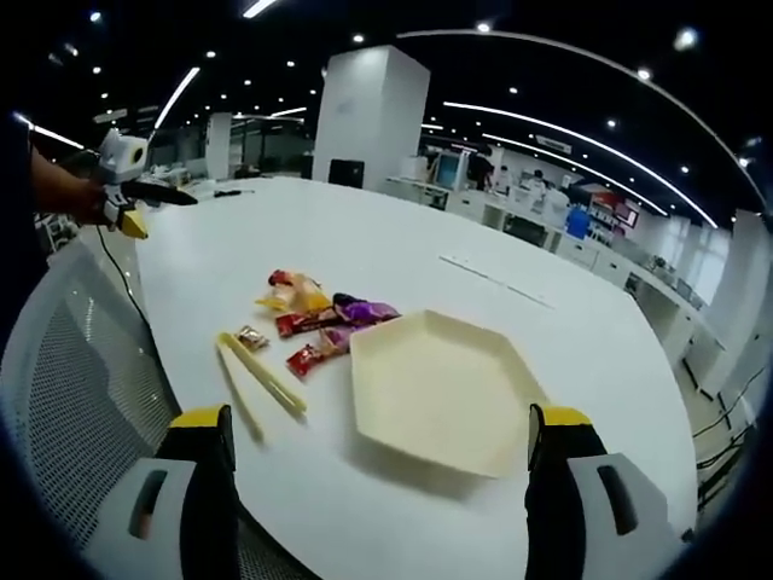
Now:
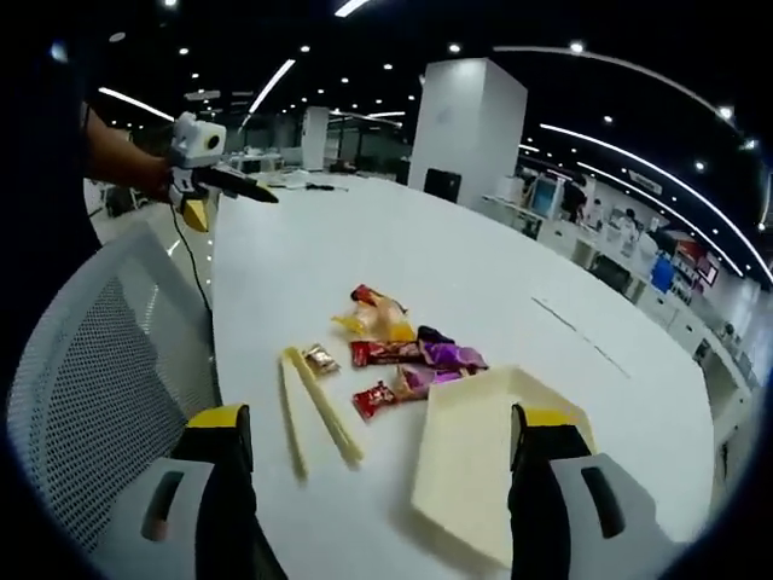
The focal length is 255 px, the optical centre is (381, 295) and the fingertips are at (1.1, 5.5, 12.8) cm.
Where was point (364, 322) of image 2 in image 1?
[283, 299]
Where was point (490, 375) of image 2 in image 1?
[404, 319]
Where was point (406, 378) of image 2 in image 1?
[329, 337]
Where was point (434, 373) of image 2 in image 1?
[353, 328]
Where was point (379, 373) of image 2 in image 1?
[305, 339]
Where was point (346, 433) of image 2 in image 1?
[288, 393]
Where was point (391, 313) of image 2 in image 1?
[306, 287]
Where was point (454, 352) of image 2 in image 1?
[368, 308]
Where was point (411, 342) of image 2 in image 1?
[328, 308]
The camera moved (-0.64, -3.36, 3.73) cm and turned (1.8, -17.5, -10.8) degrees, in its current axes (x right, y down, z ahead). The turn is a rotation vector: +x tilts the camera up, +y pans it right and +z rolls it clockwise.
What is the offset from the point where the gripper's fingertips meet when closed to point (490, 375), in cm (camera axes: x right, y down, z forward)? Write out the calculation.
Same point in image 1: (404, 319)
Lens distortion: too large to triangulate
Depth ≈ 24.6 cm
Right of the camera ≈ 11.7 cm
Down from the camera ≈ 8.6 cm
Offset = (right, down, depth) - fingertips = (11.7, 8.6, 24.6) - (1.1, 5.5, 12.8) = (10.6, 3.1, 11.8) cm
Between the fingers? no
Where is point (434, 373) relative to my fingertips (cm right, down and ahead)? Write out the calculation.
Same point in image 1: (353, 328)
Lens distortion: too large to triangulate
Depth ≈ 25.6 cm
Right of the camera ≈ 5.5 cm
Down from the camera ≈ 8.3 cm
Offset = (right, down, depth) - fingertips = (5.5, 8.3, 25.6) - (1.1, 5.5, 12.8) = (4.4, 2.8, 12.8) cm
Between the fingers? no
